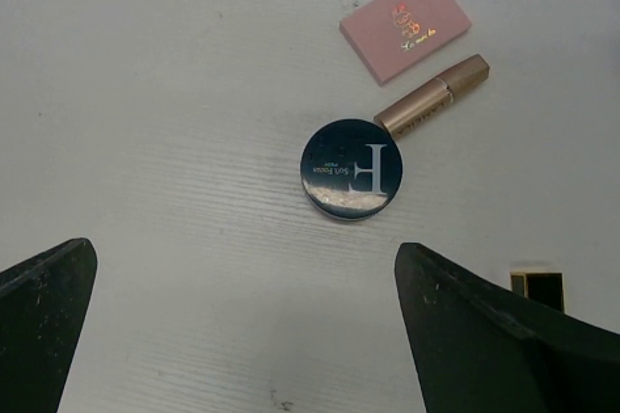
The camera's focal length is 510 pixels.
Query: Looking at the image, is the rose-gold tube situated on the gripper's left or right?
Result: My answer: right.
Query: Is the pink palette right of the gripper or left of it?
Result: Going by the photo, right.
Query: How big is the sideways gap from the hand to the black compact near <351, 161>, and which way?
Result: Should be 2.3 inches to the right.
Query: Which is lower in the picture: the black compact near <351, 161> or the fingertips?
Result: In the picture, the fingertips appear lower than the black compact near <351, 161>.
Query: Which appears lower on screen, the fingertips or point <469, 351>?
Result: In the image, point <469, 351> appears lower than the fingertips.
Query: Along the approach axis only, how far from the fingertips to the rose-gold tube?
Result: Estimated 6.8 inches.
